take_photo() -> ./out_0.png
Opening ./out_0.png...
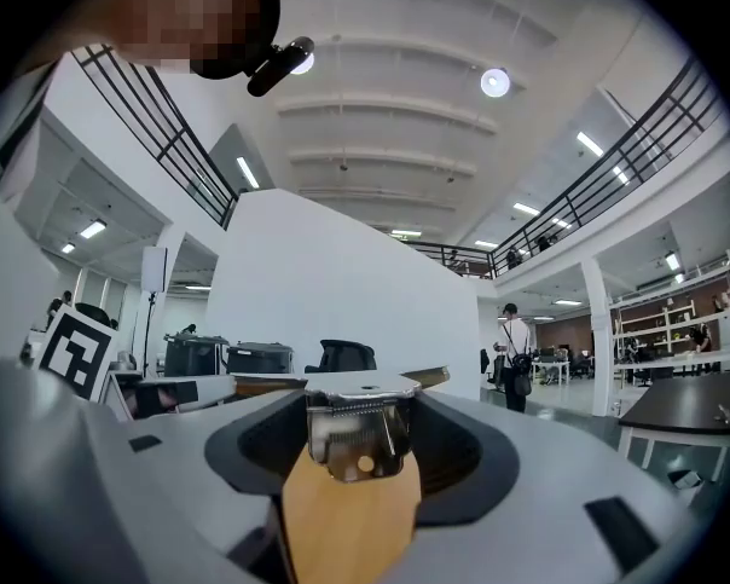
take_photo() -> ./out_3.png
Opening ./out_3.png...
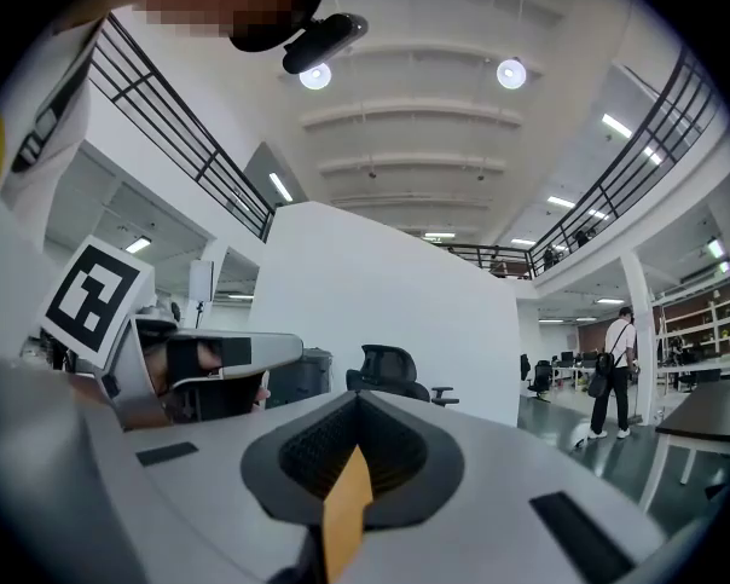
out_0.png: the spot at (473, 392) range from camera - 216 centimeters
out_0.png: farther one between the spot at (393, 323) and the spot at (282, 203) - the spot at (282, 203)
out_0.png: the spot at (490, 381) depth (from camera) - 430 centimeters
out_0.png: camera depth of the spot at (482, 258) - 478 centimeters
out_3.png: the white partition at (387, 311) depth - 239 centimeters
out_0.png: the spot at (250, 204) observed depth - 280 centimeters
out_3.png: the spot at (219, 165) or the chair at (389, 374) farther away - the spot at (219, 165)
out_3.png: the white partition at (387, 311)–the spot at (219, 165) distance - 344 centimeters
